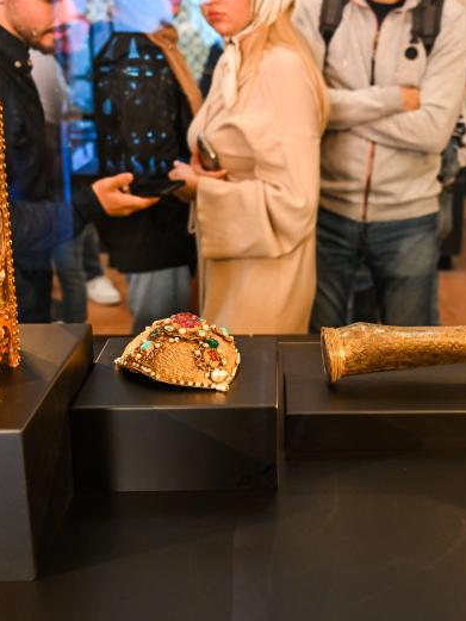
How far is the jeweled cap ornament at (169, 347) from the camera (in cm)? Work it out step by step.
Opposite edges: (127, 343), (235, 379)
Actual size ≈ 17.3 cm
Size in pixels = √((235 - 127)² + (379 - 343)²) = 114 px
Focal length ≈ 800 px
Distance = focal length × actual size / size in pixels = 800 × 17.3 / 114 = 121.4 cm
